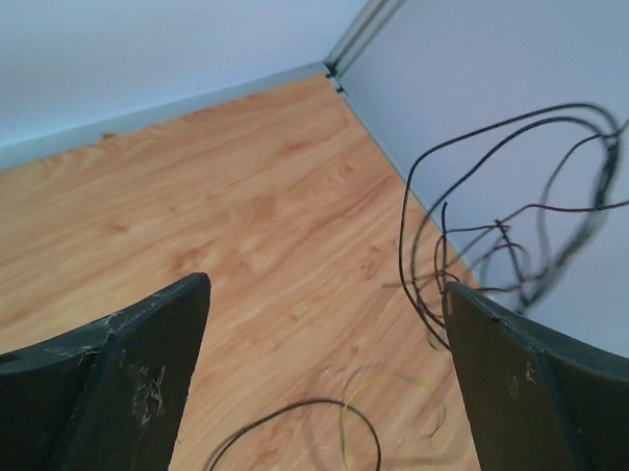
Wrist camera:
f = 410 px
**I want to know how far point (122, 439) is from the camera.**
Roughly 3.5 inches.

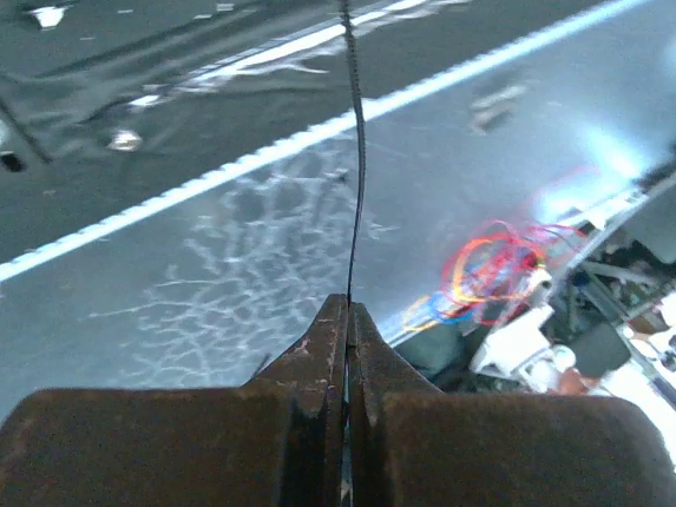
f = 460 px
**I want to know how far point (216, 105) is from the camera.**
Roughly 8.4 inches.

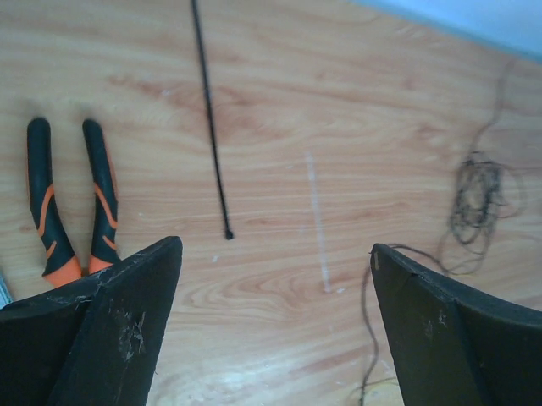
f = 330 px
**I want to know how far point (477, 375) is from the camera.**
Roughly 2.7 inches.

